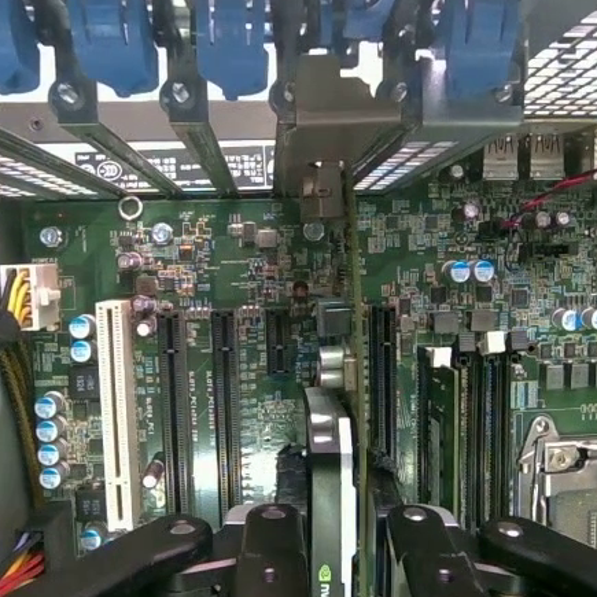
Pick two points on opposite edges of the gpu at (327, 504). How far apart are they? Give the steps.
Physical size ~ 1.1 cm
Edges: (310, 505), (356, 503)
Size in the image = sqrt((356 - 310)**2 + (505 - 503)**2) = 46 px
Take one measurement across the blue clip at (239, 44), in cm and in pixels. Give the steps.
Physical size ~ 1.1 cm
Edges: (195, 46), (264, 43)
Size in the image = sqrt((264 - 195)**2 + (46 - 43)**2) = 69 px
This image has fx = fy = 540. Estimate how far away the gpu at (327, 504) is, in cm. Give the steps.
Distance = focal length * physical size / size in the image = 540 * 1.1 / 46 = 12.9 cm
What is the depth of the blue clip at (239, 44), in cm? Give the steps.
Distance = focal length * physical size / size in the image = 540 * 1.1 / 69 = 8.6 cm
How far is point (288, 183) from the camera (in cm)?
18.3
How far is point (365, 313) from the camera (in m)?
0.213
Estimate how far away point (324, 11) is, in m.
0.092
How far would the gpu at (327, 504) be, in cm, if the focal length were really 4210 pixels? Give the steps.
Distance = focal length * physical size / size in the image = 4210 * 1.1 / 46 = 100.7 cm
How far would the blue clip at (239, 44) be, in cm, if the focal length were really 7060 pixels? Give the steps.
Distance = focal length * physical size / size in the image = 7060 * 1.1 / 69 = 112.6 cm
